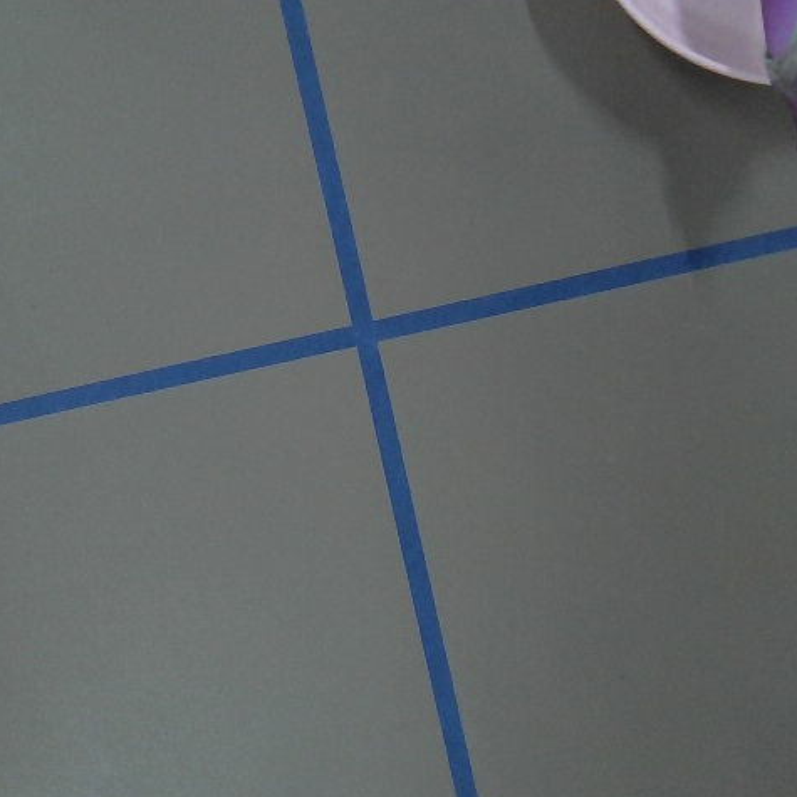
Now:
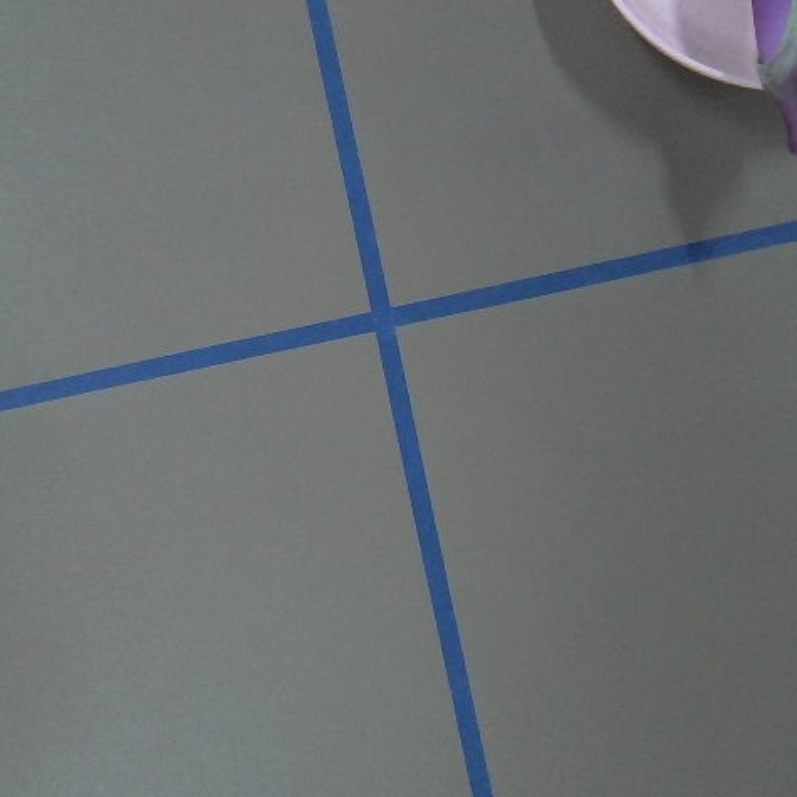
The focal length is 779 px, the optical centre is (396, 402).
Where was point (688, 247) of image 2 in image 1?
[689, 254]
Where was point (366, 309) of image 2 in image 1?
[346, 323]
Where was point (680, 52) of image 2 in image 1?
[682, 44]
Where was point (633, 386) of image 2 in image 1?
[631, 404]
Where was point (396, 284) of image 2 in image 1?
[379, 297]
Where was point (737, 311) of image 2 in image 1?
[742, 322]
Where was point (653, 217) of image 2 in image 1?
[652, 222]
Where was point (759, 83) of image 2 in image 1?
[767, 79]
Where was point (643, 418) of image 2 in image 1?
[642, 437]
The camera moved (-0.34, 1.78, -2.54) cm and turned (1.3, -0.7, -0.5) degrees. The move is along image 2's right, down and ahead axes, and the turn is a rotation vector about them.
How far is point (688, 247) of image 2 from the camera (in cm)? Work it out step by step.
In image 1: (689, 254)
Lens distortion: small
Corrected for the turn = (689, 254) rotated by (-1.3, 0.7, 0.5) degrees = (700, 274)
Shift in y = 274 - 247 = 27 px
Pixels from centre = 274 - 402 = -128 px
Depth = (focal length * move down - pixels from centre * move ahead) / shift = (779 * 1.78 - (-128) * (-2.54)) / 27 = (1386.62 - 325.12) / 27 = 1061.5 / 27 = 39.3 cm
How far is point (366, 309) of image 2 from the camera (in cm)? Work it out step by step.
In image 1: (346, 323)
Lens distortion: small
Corrected for the turn = (346, 323) rotated by (-1.3, 0.7, 0.5) degrees = (356, 340)
Shift in y = 340 - 309 = 31 px
Pixels from centre = 340 - 402 = -62 px
Depth = (focal length * move down - pixels from centre * move ahead) / shift = (779 * 1.78 - (-62) * (-2.54)) / 31 = (1386.62 - 157.48) / 31 = 1229.14 / 31 = 39.6 cm
